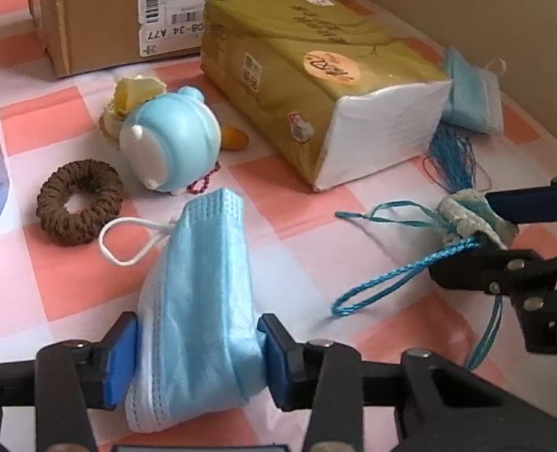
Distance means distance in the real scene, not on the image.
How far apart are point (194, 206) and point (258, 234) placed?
6.5cm

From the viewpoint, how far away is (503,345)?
0.20 meters

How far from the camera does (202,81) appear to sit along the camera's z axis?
0.29 m

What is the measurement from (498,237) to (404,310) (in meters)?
0.05

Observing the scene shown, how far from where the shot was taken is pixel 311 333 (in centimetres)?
18.3

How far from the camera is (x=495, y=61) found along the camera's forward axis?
386mm

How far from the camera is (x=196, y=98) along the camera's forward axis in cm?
21.4

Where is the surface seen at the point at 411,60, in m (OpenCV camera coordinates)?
(0.080, -0.094, 0.242)

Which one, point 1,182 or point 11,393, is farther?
point 1,182

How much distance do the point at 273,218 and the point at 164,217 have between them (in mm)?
53

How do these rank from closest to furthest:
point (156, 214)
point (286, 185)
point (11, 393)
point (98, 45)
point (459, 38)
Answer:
point (11, 393), point (156, 214), point (286, 185), point (98, 45), point (459, 38)

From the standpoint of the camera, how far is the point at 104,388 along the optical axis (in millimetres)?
95

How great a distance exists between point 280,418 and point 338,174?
0.13m

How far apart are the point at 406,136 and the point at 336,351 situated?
177mm

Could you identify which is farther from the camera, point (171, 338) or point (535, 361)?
point (535, 361)

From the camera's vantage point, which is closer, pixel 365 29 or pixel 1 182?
pixel 1 182

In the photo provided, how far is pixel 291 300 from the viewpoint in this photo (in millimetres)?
193

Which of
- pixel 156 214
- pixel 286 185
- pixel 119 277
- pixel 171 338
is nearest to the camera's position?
pixel 171 338

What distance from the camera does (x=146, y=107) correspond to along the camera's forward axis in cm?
19.3

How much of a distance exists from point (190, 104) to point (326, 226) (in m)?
0.09

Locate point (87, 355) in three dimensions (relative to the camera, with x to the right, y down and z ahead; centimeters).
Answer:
(-4.5, 3.2, 10.0)

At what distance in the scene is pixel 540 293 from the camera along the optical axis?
0.14 m

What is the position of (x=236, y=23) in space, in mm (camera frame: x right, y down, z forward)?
(-21, -118, 244)
